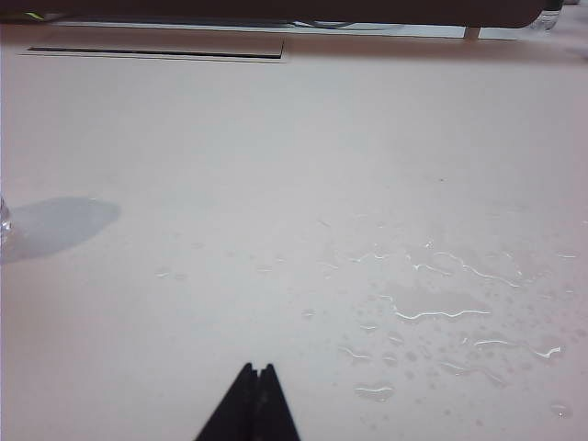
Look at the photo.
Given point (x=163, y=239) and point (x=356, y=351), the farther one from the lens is point (x=163, y=239).
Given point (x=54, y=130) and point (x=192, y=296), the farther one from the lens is point (x=54, y=130).
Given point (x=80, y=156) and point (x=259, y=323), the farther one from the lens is point (x=80, y=156).
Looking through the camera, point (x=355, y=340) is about 23.2cm away.
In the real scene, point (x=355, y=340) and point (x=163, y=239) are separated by 15.2cm, point to point.
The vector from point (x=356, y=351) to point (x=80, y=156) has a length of 30.4cm.
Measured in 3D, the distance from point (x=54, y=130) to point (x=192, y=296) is 27.9cm.
